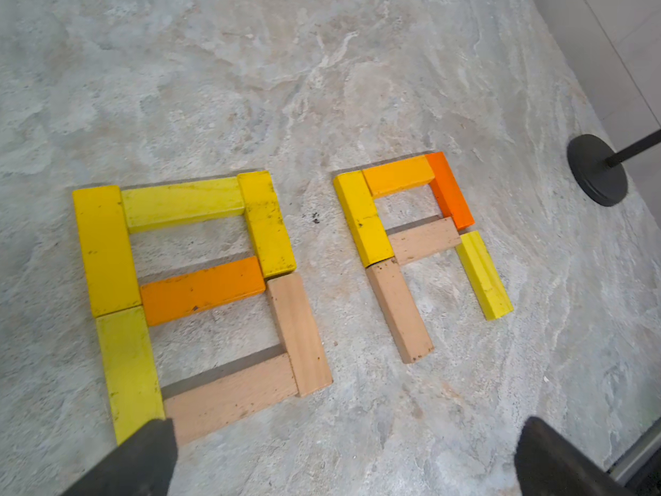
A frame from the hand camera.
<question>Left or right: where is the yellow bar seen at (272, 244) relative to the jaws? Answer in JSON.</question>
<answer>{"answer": "left"}</answer>
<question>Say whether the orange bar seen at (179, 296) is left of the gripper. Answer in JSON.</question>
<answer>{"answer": true}</answer>
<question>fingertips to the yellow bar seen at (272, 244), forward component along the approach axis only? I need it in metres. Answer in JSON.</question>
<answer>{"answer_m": 0.201}</answer>
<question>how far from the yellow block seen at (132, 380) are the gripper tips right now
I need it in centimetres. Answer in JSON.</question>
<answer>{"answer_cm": 20.1}</answer>
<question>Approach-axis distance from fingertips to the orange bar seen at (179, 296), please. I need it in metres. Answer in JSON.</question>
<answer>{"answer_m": 0.150}</answer>
